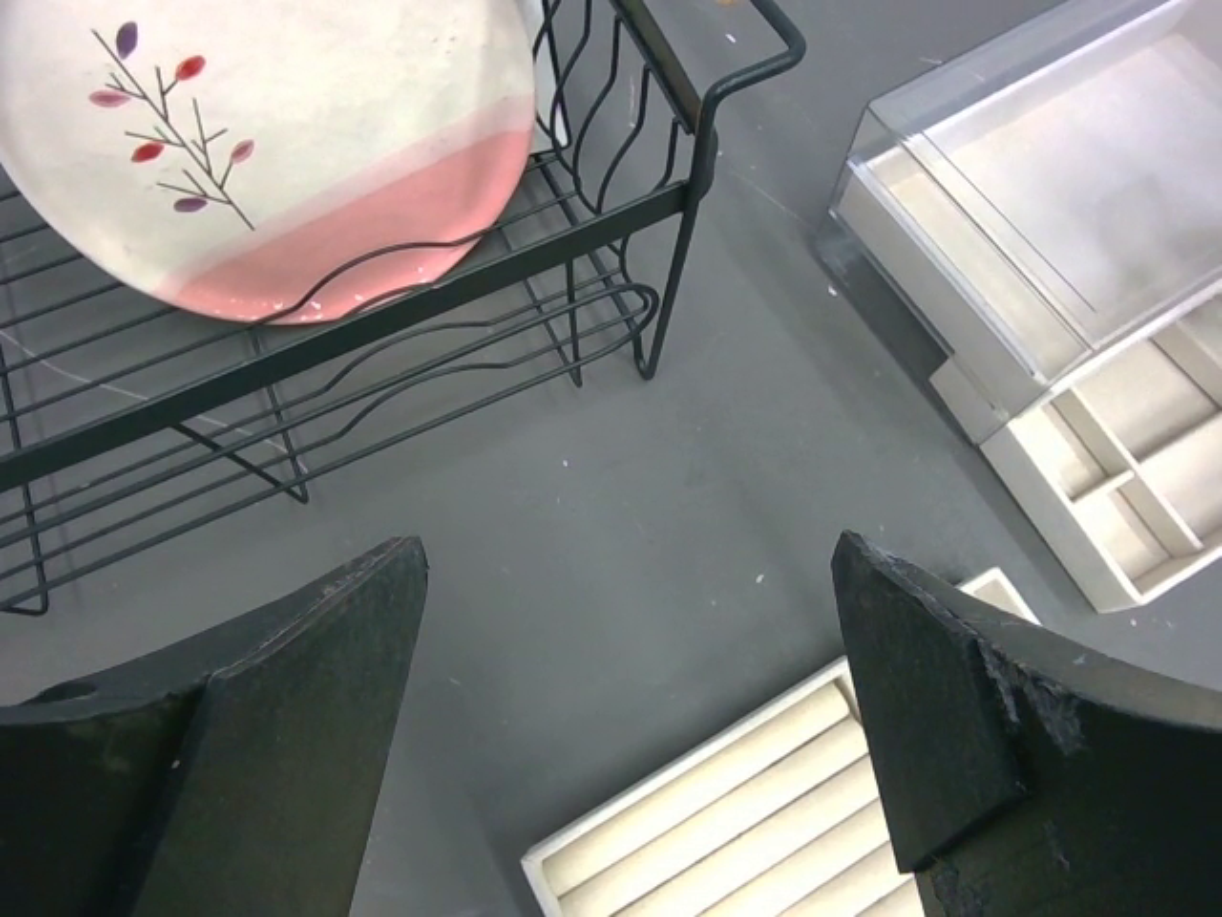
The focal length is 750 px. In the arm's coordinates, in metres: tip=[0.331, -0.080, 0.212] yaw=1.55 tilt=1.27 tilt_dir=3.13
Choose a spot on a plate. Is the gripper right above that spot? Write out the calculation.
Plate: at (222, 151)
Where the gripper would land: (640, 676)
Offset right in the picture ≈ -0.171 m
Offset up in the picture ≈ 0.196 m
Picture right, in the arm's axes = (cos(yaw), sin(yaw)) = (cos(1.55), sin(1.55)) = (0.021, 1.000)
Picture up, in the arm's axes = (-sin(yaw), cos(yaw)) = (-1.000, 0.021)
Move = offset right * picture right + offset up * picture up = -0.171 * (0.021, 1.000) + 0.196 * (-1.000, 0.021) = (-0.200, -0.167) m
Target = tip + move = (0.331, -0.080) + (-0.200, -0.167) = (0.131, -0.247) m
Distance to move = sqrt((-0.200)^2 + (-0.167)^2) = 0.261 m
Lined up (within 0.02 m)? 0.261 >= 0.02, so no
